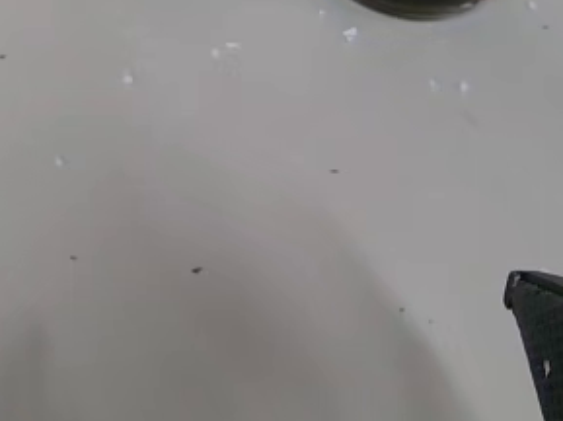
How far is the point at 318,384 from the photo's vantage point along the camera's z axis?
15.3cm

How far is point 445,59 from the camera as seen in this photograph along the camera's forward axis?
0.211m

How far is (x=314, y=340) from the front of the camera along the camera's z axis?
15.8cm

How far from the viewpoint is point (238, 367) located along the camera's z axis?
152 mm

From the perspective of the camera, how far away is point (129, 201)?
0.167 m

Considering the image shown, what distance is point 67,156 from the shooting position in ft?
0.562

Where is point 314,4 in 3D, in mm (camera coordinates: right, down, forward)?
(9, -56, 214)

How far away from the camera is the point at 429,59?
21.0cm

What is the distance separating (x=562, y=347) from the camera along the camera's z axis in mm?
94

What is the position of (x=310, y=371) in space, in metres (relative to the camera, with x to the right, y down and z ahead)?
(0.006, 0.032, 0.155)

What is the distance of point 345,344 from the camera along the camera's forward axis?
15.9 cm
